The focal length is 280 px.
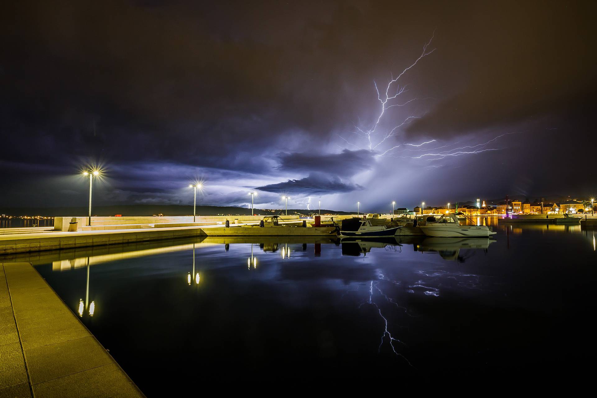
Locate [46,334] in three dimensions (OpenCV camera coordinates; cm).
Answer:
(-474, 255, 520)

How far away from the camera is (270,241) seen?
1235 inches

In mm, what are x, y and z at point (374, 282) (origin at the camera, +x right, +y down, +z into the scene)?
(3505, 3850, 12789)

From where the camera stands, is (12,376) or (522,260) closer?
(12,376)

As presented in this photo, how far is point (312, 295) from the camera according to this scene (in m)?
10.5

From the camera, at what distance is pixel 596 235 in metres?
39.5

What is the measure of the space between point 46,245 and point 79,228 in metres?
10.5

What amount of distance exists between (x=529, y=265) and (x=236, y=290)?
18512 mm

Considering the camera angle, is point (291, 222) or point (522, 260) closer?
point (522, 260)

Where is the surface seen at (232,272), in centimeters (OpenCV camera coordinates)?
(-355, 393, 1483)

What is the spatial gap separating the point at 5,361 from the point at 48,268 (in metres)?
13.8

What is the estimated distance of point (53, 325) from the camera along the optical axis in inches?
221

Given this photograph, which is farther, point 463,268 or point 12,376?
point 463,268

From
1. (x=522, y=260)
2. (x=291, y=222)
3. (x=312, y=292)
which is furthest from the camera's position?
(x=291, y=222)

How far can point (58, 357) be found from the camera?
4.41m

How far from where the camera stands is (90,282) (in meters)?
12.2

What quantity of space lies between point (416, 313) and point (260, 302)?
203 inches

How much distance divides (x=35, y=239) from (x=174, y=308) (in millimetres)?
17373

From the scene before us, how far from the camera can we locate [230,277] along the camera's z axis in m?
13.6

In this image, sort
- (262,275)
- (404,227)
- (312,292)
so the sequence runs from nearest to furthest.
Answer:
(312,292) → (262,275) → (404,227)

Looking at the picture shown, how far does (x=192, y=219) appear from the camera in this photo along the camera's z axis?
4628cm

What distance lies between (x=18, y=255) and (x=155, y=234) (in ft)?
34.4

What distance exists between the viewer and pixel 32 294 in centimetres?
769
